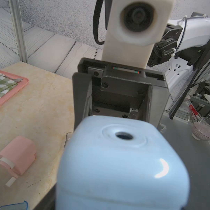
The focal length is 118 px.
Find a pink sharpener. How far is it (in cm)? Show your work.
Pixel: (19, 156)
Opposite edges: (4, 147), (26, 170)
Size in the image = sqrt((26 - 4)**2 + (170 - 147)**2) = 32 px
Real size ~ 8.1 cm
Depth = focal length * real size / size in the image = 118 * 8.1 / 32 = 29.9 cm
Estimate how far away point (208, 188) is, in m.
0.450
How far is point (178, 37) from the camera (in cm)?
26.5
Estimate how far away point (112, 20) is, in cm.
8.0
